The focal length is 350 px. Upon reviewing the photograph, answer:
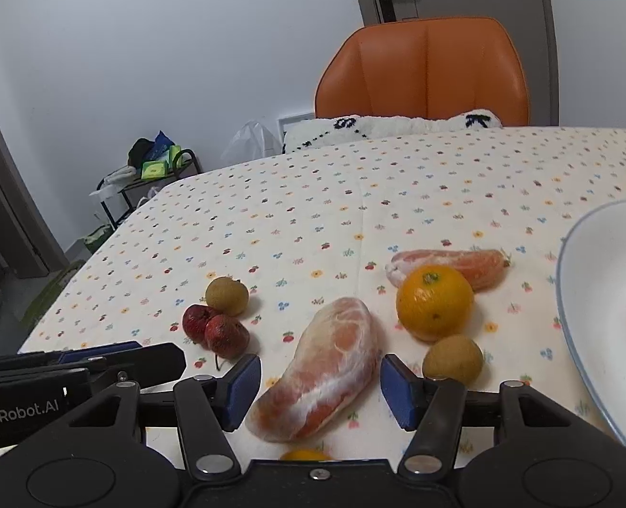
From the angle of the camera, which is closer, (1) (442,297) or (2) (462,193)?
(1) (442,297)

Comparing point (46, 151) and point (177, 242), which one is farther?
point (46, 151)

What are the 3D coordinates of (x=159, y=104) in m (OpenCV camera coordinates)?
(-0.827, -0.820, 1.676)

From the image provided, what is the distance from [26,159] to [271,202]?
2.678 metres

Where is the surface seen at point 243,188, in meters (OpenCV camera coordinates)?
(-0.082, -0.079, 0.413)

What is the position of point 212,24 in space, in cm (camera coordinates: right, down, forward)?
(-48.4, -110.8, 139.6)

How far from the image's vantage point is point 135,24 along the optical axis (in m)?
1.401

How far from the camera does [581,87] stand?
1045mm

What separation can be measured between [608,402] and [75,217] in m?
2.883

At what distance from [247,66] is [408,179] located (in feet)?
4.946

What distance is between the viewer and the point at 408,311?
165 millimetres

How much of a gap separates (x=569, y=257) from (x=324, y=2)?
1606 mm

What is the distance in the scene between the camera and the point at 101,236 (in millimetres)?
1890

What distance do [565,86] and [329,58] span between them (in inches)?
43.49

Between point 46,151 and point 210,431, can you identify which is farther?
point 46,151

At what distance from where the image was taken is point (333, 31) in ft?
4.492

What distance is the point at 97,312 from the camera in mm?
275

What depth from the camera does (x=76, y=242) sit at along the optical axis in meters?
2.366

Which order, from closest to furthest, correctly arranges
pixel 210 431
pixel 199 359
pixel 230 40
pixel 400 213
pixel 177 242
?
pixel 210 431, pixel 199 359, pixel 400 213, pixel 177 242, pixel 230 40

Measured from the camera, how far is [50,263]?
227.4cm

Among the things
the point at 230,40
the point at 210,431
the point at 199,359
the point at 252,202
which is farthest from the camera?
the point at 230,40

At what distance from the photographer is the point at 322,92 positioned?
75.8 centimetres

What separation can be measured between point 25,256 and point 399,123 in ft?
9.815
